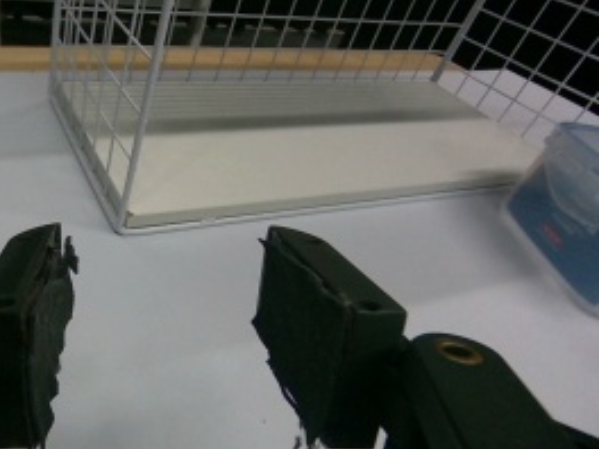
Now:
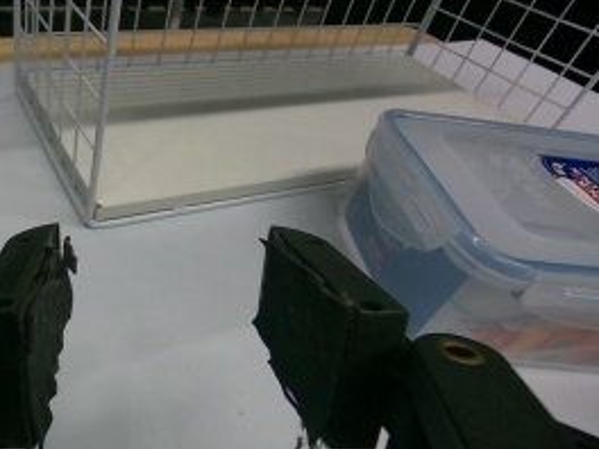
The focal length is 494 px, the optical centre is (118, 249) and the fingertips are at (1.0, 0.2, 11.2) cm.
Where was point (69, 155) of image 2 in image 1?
[102, 163]
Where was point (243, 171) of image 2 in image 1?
[272, 187]
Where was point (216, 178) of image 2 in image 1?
[245, 192]
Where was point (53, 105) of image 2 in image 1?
[88, 114]
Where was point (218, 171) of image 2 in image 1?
[247, 185]
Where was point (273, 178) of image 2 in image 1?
[300, 195]
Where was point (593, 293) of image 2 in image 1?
out of view
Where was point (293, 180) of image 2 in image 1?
[319, 198]
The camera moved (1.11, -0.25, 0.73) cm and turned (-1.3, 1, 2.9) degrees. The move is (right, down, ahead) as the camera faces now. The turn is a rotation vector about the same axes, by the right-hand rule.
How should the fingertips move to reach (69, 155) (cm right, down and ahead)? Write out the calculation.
In image 1: (102, 163)
Lens distortion: small
Corrected for the turn = (102, 163) rotated by (1.3, -1, -2.9) degrees = (89, 152)
Shift in x = 89 - 69 = 20 px
Pixels from centre = 89 - 118 = -29 px
Depth = (focal length * move right - pixels from centre * move ahead) / shift = (494 * 1.11 - (-29) * 0.73) / 20 = (548.34 - (-21.17)) / 20 = 569.51 / 20 = 28.5 cm
Right of the camera = (x - centre x) * depth / focal length = (69 - 118) * 28.5 / 494 = -2.8 cm
Down from the camera = (y - centre y) * depth / focal length = (155 - 249) * 28.5 / 494 = -5.4 cm
Offset = (right, down, depth) - fingertips = (-2.8, -5.4, 28.5) - (1.0, 0.2, 11.2) = (-3.8, -5.6, 17.3) cm
Between the fingers? no
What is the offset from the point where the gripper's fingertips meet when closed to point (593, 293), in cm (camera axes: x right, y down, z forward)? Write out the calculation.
In image 1: out of view, so can't triangulate
Estimated depth ≈ 19.4 cm
Right of the camera = (x - centre x) * depth / focal length = (593 - 118) * 19.4 / 494 = 18.7 cm
Down from the camera = (y - centre y) * depth / focal length = (293 - 249) * 19.4 / 494 = 1.7 cm
Offset = (right, down, depth) - fingertips = (18.7, 1.7, 19.4) - (1.0, 0.2, 11.2) = (17.7, 1.5, 8.2) cm
Between the fingers? no
